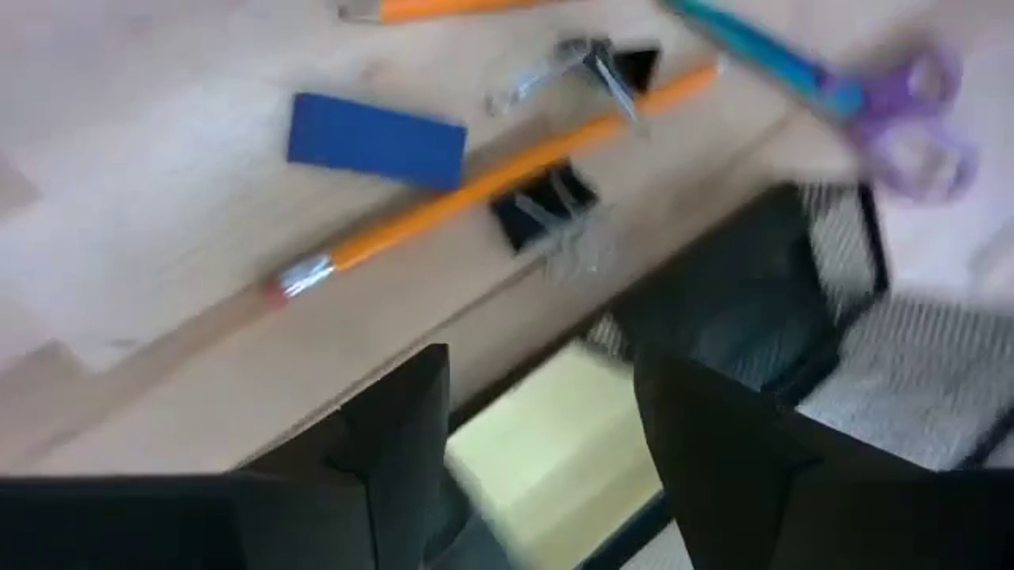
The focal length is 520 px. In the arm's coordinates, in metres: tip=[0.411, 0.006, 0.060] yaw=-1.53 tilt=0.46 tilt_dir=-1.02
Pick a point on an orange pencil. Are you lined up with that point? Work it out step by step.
Orange pencil: pixel (495, 182)
Going straight down, the gripper lands at: (451, 312)
Gap right in the image ≈ 0.013 m
Gap up in the image ≈ 0.043 m
Image right, in the arm's axes = (cos(yaw), sin(yaw)) = (cos(-1.53), sin(-1.53)) = (0.041, -0.999)
Image up, in the arm's axes = (-sin(yaw), cos(yaw)) = (0.999, 0.041)
Move = gap right × image right + gap up × image up = 0.013 × (0.041, -0.999) + 0.043 × (0.999, 0.041) = (0.043, -0.011) m
Target = tip + move = (0.411, 0.006) + (0.043, -0.011) = (0.454, -0.005) m
Length of the move = √(0.043² + (-0.011)²) = 0.044 m
Lined up (within 0.02 m)? 0.044 ≥ 0.02, so no
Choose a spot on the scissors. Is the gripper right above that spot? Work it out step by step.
Scissors: pixel (889, 108)
Going straight down, the gripper lands at: (451, 312)
Gap right in the image ≈ 0.220 m
Gap up in the image ≈ 0.082 m
Image right, in the arm's axes = (cos(yaw), sin(yaw)) = (cos(-1.53), sin(-1.53)) = (0.041, -0.999)
Image up, in the arm's axes = (-sin(yaw), cos(yaw)) = (0.999, 0.041)
Move = gap right × image right + gap up × image up = 0.220 × (0.041, -0.999) + 0.082 × (0.999, 0.041) = (0.091, -0.216) m
Target = tip + move = (0.411, 0.006) + (0.091, -0.216) = (0.502, -0.210) m
Length of the move = √(0.091² + (-0.216)²) = 0.234 m
Lined up (within 0.02 m)? 0.234 ≥ 0.02, so no
